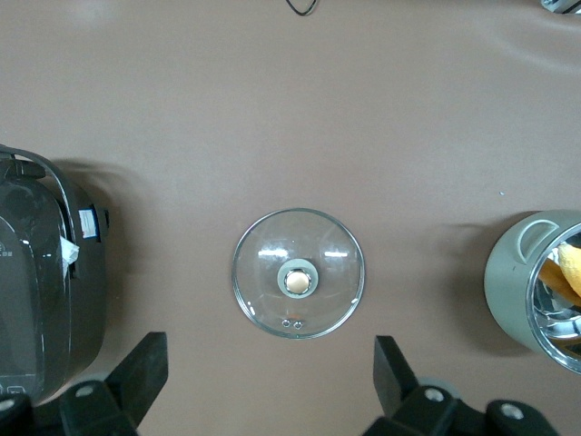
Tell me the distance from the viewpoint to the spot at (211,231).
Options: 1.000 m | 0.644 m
0.644 m
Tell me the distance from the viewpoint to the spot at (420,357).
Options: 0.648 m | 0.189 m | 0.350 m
0.648 m
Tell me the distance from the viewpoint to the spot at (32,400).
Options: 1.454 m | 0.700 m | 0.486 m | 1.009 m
0.486 m
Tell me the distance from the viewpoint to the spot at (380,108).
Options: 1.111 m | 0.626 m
0.626 m
